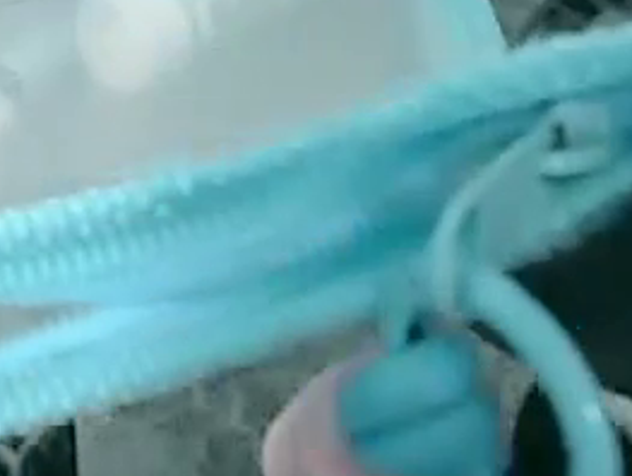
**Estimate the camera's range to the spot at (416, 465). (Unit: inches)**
4.0 in

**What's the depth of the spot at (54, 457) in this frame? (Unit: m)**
0.118 m

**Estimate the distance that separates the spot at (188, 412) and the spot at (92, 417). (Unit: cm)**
1.9 cm

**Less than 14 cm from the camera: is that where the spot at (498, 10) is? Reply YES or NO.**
NO

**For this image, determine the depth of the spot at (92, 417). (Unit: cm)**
20.4 cm

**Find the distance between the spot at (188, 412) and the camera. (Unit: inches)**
8.0 in

